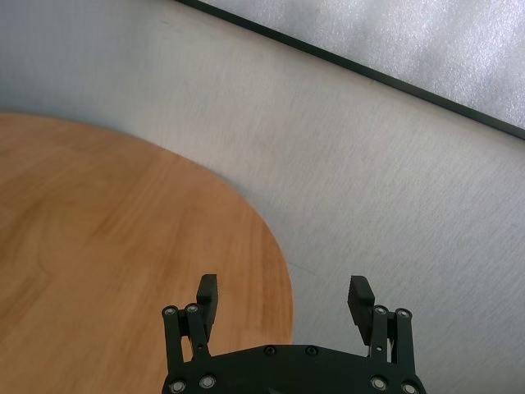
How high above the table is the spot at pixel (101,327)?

0 mm

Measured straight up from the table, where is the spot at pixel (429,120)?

211 mm

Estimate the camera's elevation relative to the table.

251 mm

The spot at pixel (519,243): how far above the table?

94 mm

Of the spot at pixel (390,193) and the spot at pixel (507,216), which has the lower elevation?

the spot at pixel (390,193)

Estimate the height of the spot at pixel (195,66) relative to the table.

157 mm

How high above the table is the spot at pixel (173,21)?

208 mm

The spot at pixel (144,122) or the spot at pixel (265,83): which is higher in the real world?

the spot at pixel (265,83)

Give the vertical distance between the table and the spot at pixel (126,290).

0 mm

